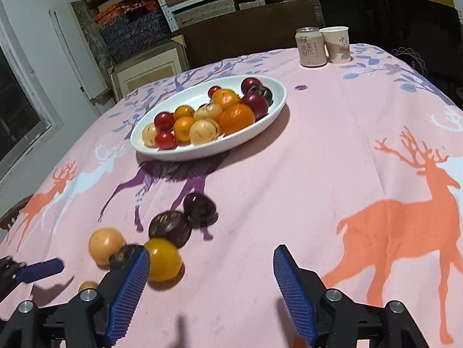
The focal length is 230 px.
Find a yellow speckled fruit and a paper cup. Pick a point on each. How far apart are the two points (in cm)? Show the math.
Yellow speckled fruit: pixel (166, 262), depth ≈ 17.4 cm
Paper cup: pixel (335, 37), depth ≈ 37.7 cm
Offset across the image ≈ 50.0 cm
Depth offset = 37.7 − 17.4 = 20.3 cm
Straight-line distance = √(offset across the image² + depth offset²) = √(50.0² + 20.3²) = 54.0 cm
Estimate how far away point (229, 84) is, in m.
0.423
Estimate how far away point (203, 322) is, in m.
0.154
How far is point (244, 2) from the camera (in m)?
1.058
